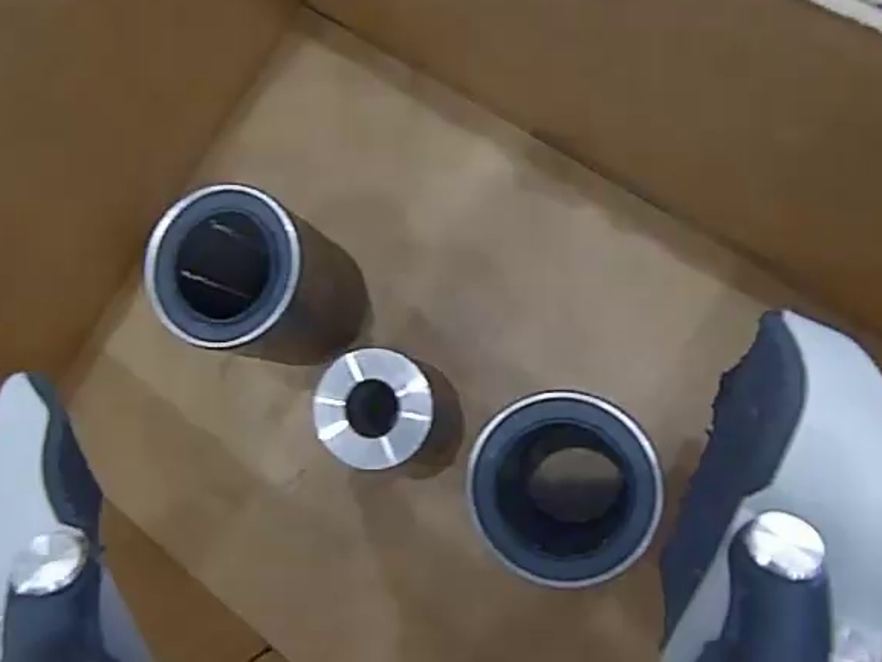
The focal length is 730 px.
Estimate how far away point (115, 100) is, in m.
0.25
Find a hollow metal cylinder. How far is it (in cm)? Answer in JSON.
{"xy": [234, 272], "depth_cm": 24.2}
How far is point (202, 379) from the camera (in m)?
0.30
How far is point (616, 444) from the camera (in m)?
0.19
